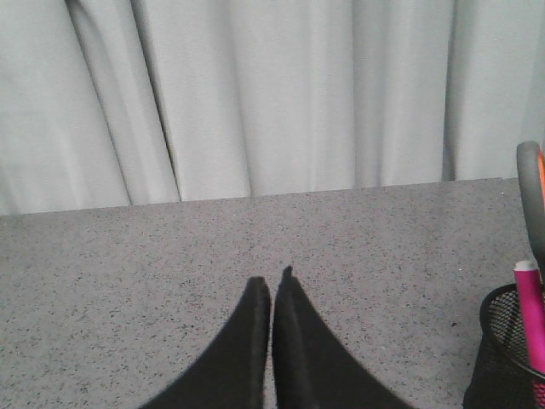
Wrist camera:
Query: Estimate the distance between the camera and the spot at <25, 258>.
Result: Estimated at 51.4 centimetres.
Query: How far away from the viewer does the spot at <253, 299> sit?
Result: The camera is 9.6 centimetres from the spot at <253, 299>.
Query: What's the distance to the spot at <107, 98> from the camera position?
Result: Estimated at 54.8 centimetres.
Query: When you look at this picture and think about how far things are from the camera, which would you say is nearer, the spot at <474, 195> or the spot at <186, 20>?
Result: Should be the spot at <186, 20>.
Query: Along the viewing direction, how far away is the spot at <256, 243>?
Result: The spot at <256, 243> sits about 52.0 centimetres away.
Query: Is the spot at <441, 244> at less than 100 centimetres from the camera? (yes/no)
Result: Yes
